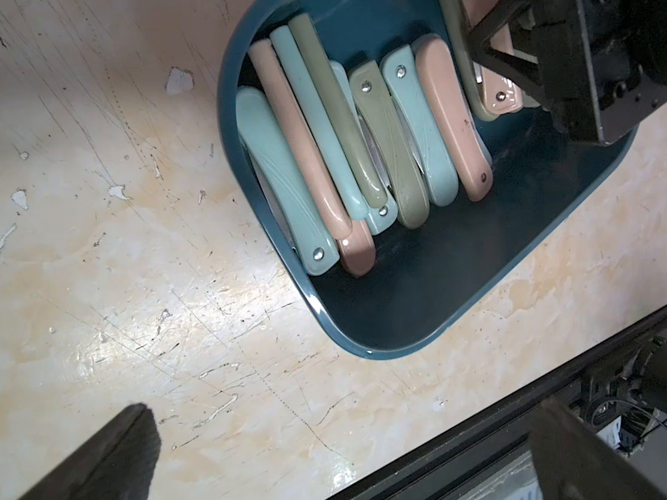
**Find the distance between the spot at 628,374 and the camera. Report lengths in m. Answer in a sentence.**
In camera coordinates, the spot at 628,374 has a depth of 0.425 metres.

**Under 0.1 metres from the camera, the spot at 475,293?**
No

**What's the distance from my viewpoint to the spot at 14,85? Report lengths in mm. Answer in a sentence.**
In camera coordinates, the spot at 14,85 has a depth of 154 millimetres.

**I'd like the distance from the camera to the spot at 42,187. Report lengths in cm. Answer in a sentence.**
The spot at 42,187 has a depth from the camera of 16.7 centimetres.

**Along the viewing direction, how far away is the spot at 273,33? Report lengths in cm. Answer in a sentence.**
The distance from the camera to the spot at 273,33 is 17.1 centimetres.

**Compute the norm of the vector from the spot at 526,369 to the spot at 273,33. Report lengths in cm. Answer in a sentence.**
As the crow flies, the spot at 526,369 to the spot at 273,33 is 33.0 centimetres.

